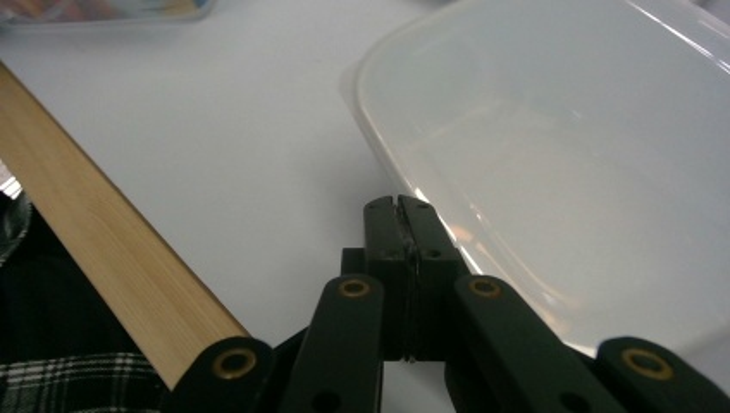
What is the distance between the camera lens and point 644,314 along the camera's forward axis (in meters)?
0.136

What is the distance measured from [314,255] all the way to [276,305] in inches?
1.09

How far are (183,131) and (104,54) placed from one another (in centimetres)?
10.7

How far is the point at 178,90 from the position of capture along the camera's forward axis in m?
0.233

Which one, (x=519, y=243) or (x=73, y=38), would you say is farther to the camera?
(x=73, y=38)

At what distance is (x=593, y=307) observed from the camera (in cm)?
14.3

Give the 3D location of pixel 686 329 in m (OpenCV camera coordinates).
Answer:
(0.120, 0.046, 0.138)

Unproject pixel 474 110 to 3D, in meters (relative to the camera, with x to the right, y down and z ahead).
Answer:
(0.056, -0.048, 0.190)

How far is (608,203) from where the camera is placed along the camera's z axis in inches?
6.41

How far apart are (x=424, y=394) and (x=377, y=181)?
0.315 feet

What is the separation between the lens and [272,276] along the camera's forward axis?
17.2cm

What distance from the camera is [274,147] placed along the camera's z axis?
0.668 feet

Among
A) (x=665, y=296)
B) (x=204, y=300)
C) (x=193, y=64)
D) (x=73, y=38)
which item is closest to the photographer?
(x=665, y=296)

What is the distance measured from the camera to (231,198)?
0.193 m

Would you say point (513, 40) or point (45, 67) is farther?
point (45, 67)

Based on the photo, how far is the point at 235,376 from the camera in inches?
2.09

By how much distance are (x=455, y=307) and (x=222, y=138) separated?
0.180 m
